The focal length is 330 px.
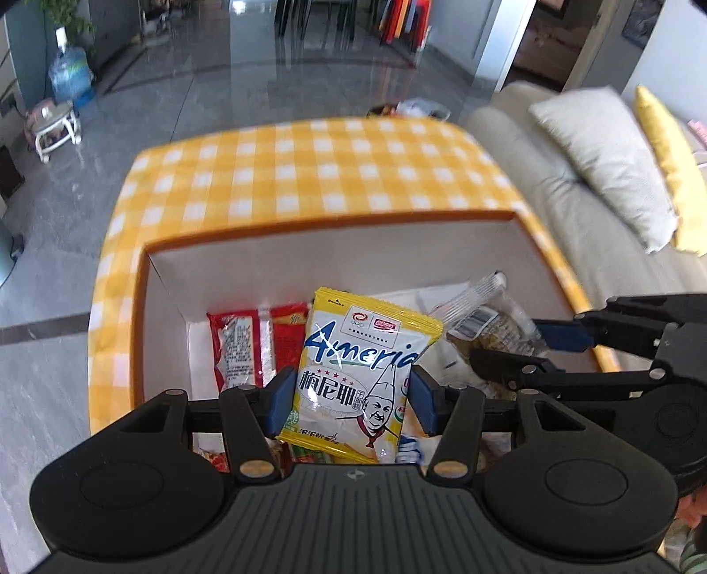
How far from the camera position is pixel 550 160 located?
0.578m

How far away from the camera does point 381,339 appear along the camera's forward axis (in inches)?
5.72

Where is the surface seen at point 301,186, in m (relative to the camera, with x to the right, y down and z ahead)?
(-0.064, -0.130, 0.377)

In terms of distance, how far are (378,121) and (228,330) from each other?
1.355ft

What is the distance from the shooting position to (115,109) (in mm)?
1147

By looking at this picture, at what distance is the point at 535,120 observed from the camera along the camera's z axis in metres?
0.587

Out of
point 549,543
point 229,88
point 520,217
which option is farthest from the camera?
point 229,88

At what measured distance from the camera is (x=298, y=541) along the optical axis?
1.63 inches

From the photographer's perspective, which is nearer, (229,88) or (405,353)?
(405,353)

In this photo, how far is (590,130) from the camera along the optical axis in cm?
46.6

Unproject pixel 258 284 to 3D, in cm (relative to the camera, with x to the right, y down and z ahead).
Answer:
(-7.3, -0.8, 24.3)

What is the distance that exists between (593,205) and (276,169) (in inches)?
22.73

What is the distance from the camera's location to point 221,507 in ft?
0.154

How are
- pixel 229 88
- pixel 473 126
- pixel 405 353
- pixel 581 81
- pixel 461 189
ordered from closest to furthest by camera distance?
pixel 405 353 < pixel 461 189 < pixel 473 126 < pixel 229 88 < pixel 581 81

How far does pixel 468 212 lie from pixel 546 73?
335.8 centimetres

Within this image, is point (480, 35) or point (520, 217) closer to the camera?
point (520, 217)

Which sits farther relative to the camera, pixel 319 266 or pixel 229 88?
pixel 229 88

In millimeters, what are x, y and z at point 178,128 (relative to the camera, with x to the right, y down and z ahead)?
(-713, -676, 1073)

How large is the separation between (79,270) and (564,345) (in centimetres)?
103.9

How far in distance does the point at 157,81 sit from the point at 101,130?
1.801ft

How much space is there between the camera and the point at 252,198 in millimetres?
357

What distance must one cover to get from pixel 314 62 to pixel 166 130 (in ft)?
3.436

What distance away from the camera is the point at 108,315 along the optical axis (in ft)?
0.832
